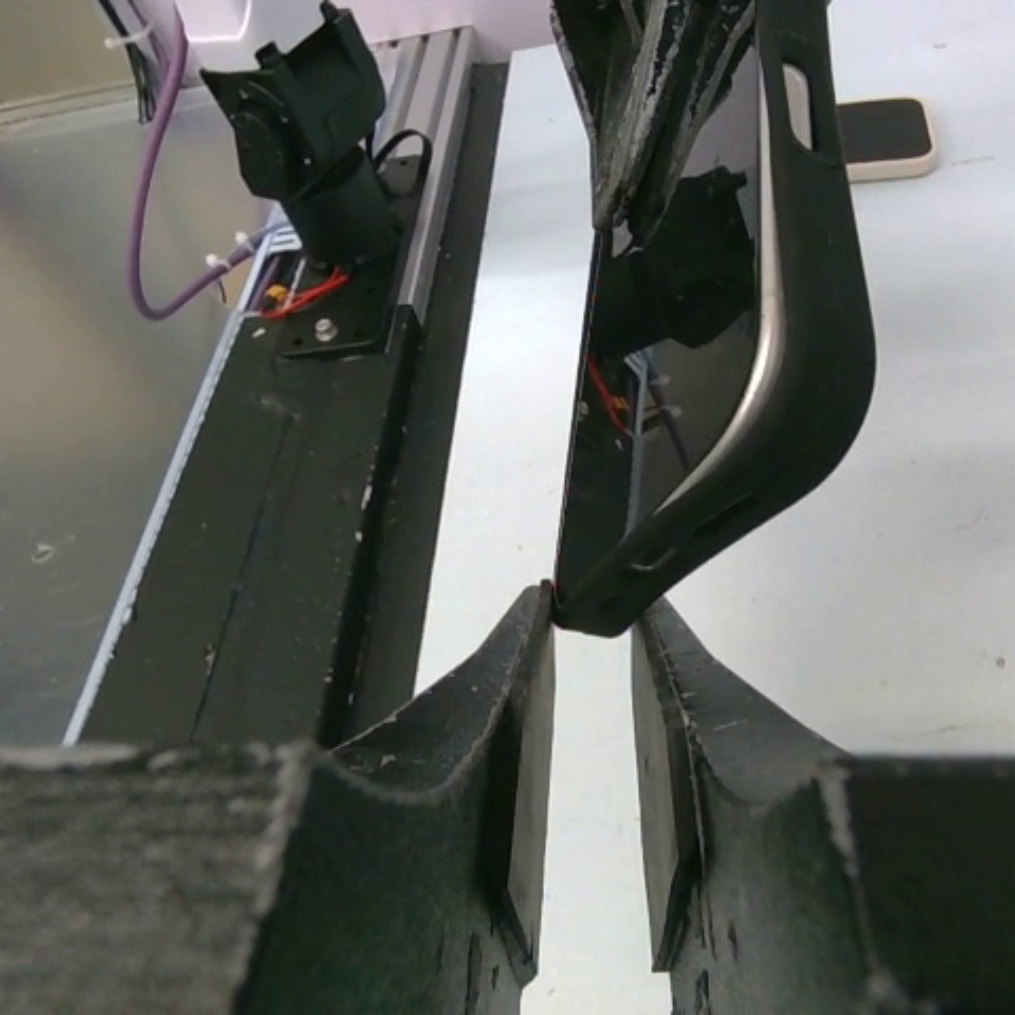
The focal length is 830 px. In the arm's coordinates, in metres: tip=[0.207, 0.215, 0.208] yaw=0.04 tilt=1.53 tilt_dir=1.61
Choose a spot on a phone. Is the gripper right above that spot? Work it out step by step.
Phone: pixel (770, 254)
Where the gripper would land: (592, 605)
Gap right in the image ≈ 0.031 m
Gap up in the image ≈ 0.000 m
Image right, in the arm's axes = (cos(yaw), sin(yaw)) = (cos(0.04), sin(0.04)) = (0.999, 0.040)
Image up, in the arm's axes = (-sin(yaw), cos(yaw)) = (-0.040, 0.999)
Move = gap right · image right + gap up · image up = 0.031 · (0.999, 0.040) + 0.000 · (-0.040, 0.999) = (0.031, 0.001) m
New position = tip + move = (0.207, 0.215) + (0.031, 0.001) = (0.238, 0.216) m
Distance to move = √(0.031² + 0.001²) = 0.031 m
Lined up (within 0.02 m)? 0.031 ≥ 0.02, so no
